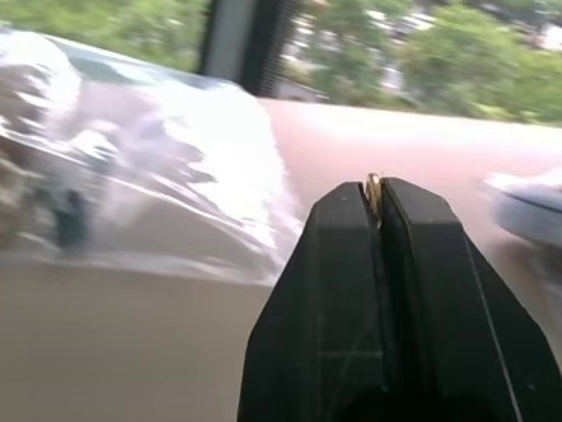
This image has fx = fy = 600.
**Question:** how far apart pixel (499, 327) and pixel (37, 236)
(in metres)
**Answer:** 0.266 metres.

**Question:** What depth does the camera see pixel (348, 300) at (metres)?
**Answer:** 0.067 metres.

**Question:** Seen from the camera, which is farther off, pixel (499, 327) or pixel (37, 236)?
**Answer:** Pixel (37, 236).

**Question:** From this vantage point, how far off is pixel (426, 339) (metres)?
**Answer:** 0.063 metres.

